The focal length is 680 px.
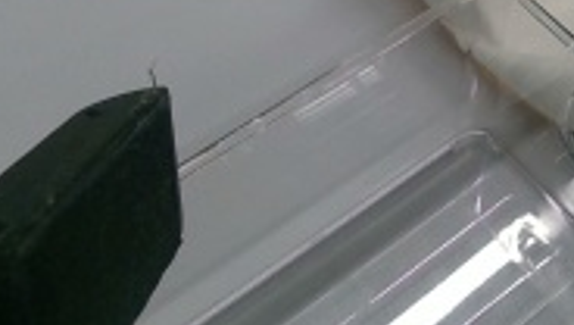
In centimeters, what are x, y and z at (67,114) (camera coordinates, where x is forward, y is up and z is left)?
(26.6, 1.9, 8.0)

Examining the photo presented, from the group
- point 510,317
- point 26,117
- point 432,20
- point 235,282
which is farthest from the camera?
point 26,117

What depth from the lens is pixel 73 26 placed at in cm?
28.6

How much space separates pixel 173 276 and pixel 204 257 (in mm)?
11

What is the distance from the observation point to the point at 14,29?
0.955ft

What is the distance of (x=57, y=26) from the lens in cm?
28.8

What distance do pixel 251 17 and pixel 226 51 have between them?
0.061 feet

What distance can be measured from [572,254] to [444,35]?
0.313 ft

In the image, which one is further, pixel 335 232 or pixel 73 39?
pixel 73 39

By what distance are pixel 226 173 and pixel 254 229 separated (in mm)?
24

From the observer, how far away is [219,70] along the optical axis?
0.264m

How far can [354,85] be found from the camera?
250 mm

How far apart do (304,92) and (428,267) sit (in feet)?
0.262

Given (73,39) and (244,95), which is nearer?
(244,95)

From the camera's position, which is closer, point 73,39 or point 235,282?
point 235,282

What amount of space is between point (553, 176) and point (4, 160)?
0.194 meters

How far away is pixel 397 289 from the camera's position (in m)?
0.212

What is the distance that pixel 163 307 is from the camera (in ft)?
0.736

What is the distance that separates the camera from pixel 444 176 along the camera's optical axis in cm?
22.6

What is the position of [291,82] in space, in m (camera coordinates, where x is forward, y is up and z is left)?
(0.256, 0.030, -0.002)

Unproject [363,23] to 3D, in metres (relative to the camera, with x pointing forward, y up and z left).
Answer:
(0.264, 0.055, -0.030)

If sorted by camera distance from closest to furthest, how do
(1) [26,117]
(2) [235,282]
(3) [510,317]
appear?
(3) [510,317] < (2) [235,282] < (1) [26,117]

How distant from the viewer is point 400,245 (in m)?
0.218
